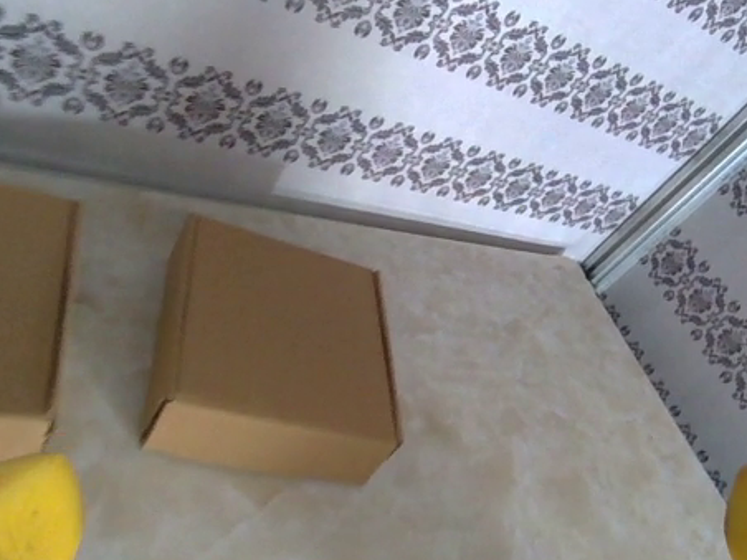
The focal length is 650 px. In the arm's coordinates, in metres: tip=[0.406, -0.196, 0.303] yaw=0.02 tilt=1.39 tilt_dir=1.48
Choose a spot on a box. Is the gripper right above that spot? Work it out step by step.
Box: at (271, 365)
Spot straight below the gripper: below the picture
Error right in the picture ≈ 0.046 m
Error up in the picture ≈ 0.219 m
Picture right, in the arm's axes = (cos(yaw), sin(yaw)) = (cos(0.02), sin(0.02)) = (1.000, 0.020)
Picture up, in the arm's axes = (-sin(yaw), cos(yaw)) = (-0.020, 1.000)
Move = error right · picture right + error up · picture up = 0.046 · (1.000, 0.020) + 0.219 · (-0.020, 1.000) = (0.042, 0.220) m
New position = tip + move = (0.406, -0.196) + (0.042, 0.220) = (0.448, 0.024) m
Length of the move = √(0.042² + 0.220²) = 0.224 m
Lined up (within 0.02 m)? 0.224 ≥ 0.02, so no
